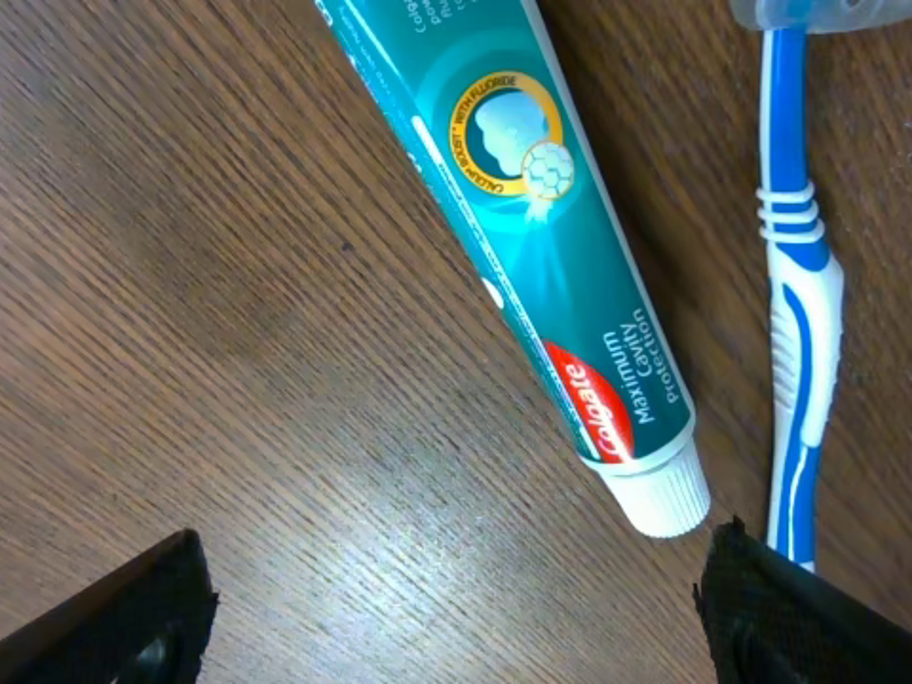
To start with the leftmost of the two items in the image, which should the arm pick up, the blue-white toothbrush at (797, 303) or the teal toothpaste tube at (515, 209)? the teal toothpaste tube
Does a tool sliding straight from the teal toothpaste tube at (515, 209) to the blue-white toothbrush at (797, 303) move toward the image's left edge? no
